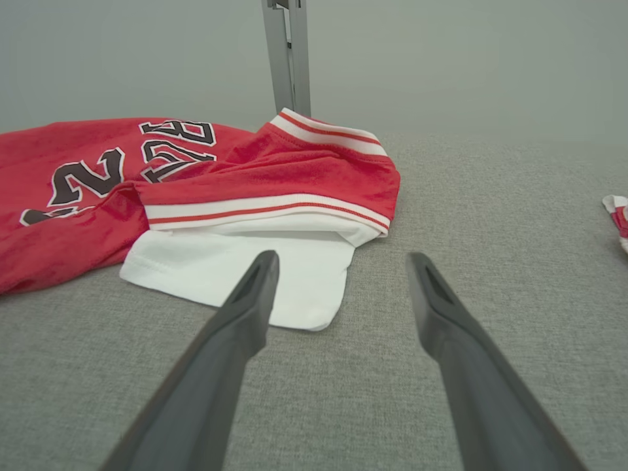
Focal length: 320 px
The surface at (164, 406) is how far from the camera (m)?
It's about 0.062 meters away.

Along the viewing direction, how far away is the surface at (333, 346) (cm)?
The surface at (333, 346) sits about 17.3 centimeters away.

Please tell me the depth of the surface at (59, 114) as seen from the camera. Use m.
Roughly 0.763 meters from the viewpoint.

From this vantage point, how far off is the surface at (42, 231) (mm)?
I'd say 210 millimeters.

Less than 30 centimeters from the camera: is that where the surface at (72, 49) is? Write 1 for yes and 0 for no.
0

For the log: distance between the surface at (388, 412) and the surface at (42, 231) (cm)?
~23.3 centimeters

